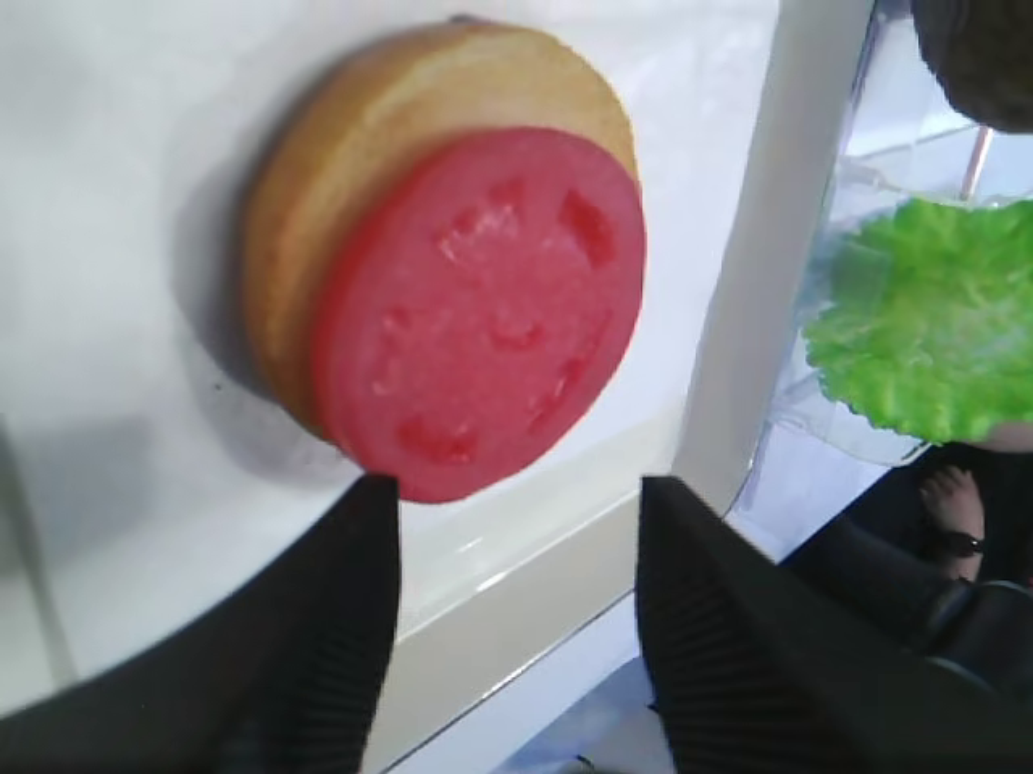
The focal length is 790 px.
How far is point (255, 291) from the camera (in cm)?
13.7
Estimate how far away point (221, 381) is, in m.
0.152
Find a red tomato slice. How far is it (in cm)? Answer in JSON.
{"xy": [481, 299], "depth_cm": 15.7}
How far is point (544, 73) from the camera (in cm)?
15.0
